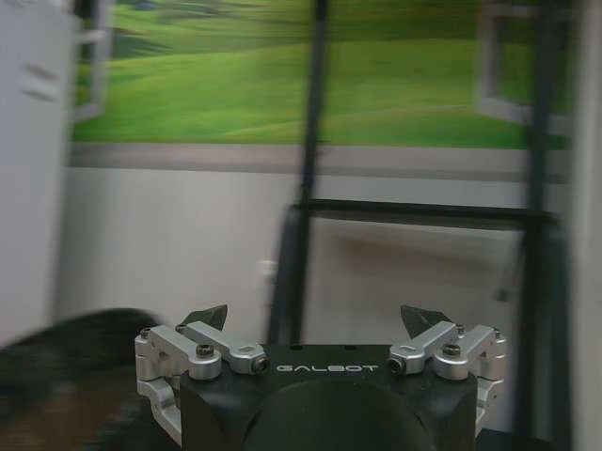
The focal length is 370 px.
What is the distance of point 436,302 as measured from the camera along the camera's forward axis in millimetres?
963

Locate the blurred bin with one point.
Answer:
[66, 377]

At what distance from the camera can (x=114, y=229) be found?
120.7 centimetres

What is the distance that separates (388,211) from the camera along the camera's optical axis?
71.2cm

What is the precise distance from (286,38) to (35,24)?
643 millimetres

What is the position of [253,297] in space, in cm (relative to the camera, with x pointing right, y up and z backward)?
(-12.5, -20.2, -108.1)

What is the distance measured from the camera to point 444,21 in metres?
0.991

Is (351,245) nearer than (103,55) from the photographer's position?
Yes

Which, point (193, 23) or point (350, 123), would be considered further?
point (193, 23)

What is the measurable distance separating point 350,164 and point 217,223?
43.1 centimetres

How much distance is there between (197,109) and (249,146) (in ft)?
0.717

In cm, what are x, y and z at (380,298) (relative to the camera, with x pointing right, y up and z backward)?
(22.9, -19.0, -99.9)

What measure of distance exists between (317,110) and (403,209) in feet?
1.251

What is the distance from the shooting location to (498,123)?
0.948m

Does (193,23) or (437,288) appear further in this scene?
(193,23)

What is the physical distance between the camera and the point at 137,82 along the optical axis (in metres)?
1.209

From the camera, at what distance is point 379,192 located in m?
1.013

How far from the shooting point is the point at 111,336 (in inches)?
15.81
